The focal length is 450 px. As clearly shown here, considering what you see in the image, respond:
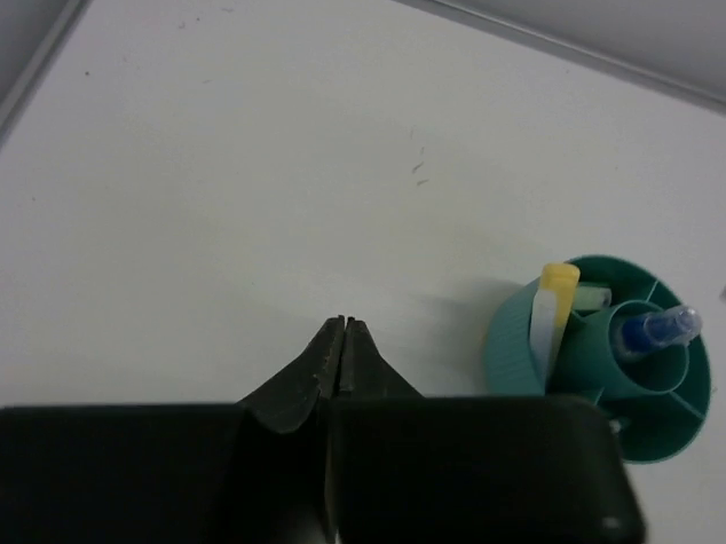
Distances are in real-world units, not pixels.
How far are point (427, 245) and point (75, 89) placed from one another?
1.153 feet

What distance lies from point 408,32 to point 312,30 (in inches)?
4.38

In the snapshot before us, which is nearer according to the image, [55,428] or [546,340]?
[55,428]

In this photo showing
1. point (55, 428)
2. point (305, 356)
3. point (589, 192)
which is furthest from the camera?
point (589, 192)

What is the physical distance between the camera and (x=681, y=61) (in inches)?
23.07

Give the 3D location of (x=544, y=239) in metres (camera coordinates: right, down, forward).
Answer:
(0.183, -0.032, 0.449)

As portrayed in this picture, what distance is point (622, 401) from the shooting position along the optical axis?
1.095 ft

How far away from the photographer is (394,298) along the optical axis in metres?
0.397

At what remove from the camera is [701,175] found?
52.6 centimetres

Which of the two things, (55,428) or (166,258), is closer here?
(55,428)

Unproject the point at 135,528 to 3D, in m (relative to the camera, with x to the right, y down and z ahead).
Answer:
(-0.014, 0.016, 0.028)

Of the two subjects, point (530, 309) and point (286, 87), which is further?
point (286, 87)

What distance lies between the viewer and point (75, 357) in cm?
33.1

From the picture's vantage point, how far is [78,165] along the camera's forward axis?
15.03 inches

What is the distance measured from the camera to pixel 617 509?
2.9 cm

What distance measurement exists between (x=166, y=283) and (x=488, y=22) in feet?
1.578

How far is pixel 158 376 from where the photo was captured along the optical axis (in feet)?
1.109

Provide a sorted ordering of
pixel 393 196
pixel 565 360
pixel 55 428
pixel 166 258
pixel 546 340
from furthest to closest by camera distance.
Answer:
pixel 393 196
pixel 166 258
pixel 565 360
pixel 546 340
pixel 55 428

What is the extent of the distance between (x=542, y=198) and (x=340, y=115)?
0.226 m

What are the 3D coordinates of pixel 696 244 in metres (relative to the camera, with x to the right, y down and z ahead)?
(0.369, -0.030, 0.488)

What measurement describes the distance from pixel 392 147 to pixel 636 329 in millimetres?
276

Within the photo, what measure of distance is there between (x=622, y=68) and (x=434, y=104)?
28.3cm

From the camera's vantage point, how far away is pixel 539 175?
1.566ft
